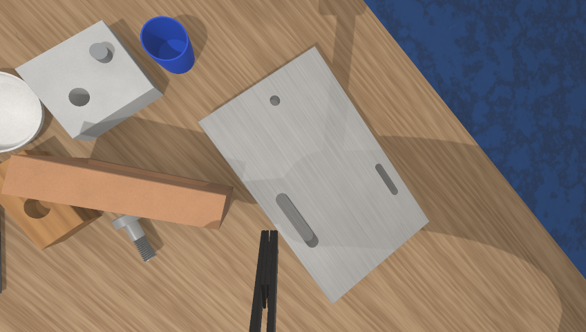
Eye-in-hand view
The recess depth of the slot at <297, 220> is 2 cm.
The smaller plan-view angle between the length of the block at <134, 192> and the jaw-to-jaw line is 12 degrees.
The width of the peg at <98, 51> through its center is 1 cm.
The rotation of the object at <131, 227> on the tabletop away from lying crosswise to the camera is 62 degrees.
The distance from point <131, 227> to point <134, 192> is 6 cm.
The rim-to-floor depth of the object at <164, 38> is 3 cm.
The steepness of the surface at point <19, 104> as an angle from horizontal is 0 degrees.
